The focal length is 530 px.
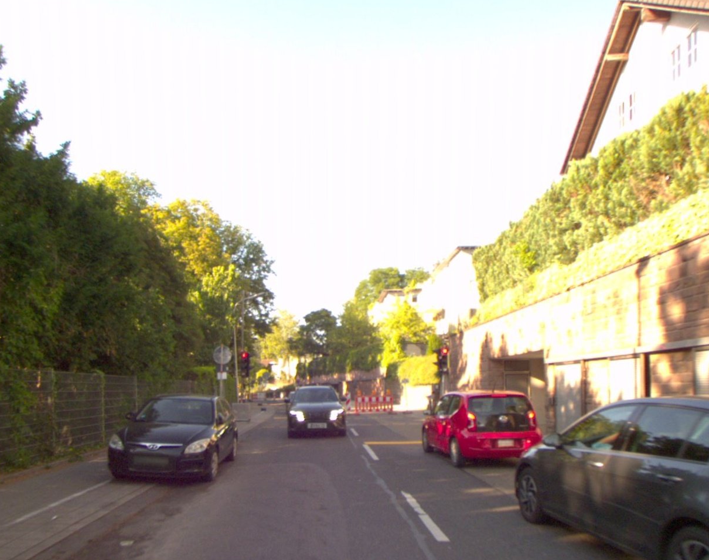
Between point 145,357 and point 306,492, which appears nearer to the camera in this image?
point 306,492

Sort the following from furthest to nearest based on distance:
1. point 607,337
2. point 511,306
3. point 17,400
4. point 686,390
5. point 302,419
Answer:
point 511,306, point 302,419, point 607,337, point 686,390, point 17,400

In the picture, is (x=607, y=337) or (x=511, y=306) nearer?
(x=607, y=337)

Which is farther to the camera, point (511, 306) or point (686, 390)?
point (511, 306)

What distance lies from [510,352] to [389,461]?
26.6ft

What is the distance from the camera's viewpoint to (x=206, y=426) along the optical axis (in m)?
10.2

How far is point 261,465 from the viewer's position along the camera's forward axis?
11.0 m

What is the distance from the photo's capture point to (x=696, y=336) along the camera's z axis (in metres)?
9.32

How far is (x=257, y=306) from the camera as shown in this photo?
59.9 metres

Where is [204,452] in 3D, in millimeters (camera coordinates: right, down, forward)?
(-2501, 2820, 8266)

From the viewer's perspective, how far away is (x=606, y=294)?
482 inches

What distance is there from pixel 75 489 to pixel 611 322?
36.4 feet

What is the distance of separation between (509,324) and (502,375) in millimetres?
2845

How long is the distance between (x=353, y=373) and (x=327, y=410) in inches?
1928

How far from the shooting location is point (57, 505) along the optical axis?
22.6 ft

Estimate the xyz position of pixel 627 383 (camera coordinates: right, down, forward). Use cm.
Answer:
(553, 218, 1113)

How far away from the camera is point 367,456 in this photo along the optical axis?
12.1 meters

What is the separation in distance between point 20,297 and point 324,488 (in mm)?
6089

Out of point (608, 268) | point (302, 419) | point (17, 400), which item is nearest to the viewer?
point (17, 400)

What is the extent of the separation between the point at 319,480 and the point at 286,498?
161 cm

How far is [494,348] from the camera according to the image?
19.5 metres

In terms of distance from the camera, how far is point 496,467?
10.3m

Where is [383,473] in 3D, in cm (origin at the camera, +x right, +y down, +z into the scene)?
(53, 365, 966)
